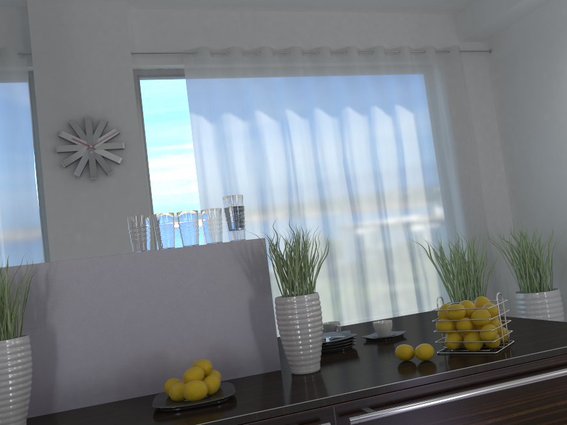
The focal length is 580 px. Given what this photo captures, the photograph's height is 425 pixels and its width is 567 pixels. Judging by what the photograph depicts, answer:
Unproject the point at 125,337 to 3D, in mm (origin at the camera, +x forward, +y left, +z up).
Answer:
(1832, 493, -389)

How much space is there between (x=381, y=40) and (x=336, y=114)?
0.98 m

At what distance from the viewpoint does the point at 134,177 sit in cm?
471

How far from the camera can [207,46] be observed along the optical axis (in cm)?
517

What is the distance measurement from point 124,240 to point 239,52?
191 cm

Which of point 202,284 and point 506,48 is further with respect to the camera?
point 506,48

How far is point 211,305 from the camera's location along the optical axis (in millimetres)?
1919

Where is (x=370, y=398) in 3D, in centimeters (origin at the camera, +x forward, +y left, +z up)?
(154, -23, -49)

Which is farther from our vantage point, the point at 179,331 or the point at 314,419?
the point at 179,331

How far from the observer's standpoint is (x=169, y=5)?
16.5 feet

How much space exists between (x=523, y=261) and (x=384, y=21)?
2658 mm

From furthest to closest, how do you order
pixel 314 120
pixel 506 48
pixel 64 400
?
pixel 506 48
pixel 314 120
pixel 64 400

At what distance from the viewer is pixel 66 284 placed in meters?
1.80

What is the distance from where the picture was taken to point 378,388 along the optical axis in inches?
61.0

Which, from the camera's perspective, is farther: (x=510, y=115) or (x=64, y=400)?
(x=510, y=115)

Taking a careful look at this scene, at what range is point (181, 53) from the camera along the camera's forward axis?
5.01 m

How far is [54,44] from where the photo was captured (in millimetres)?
4650

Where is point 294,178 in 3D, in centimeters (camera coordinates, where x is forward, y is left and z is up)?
(519, -10, 30)

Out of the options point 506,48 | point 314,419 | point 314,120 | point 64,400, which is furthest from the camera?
point 506,48

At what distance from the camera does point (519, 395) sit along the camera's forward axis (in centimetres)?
167

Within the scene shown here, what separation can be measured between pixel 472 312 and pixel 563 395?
350 millimetres

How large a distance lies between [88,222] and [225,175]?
1170 millimetres

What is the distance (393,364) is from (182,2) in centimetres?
410
